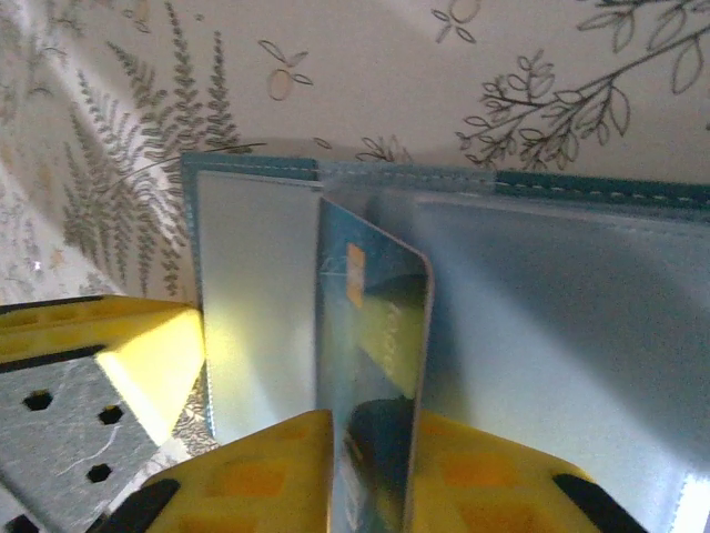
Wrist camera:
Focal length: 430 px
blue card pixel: 372,312
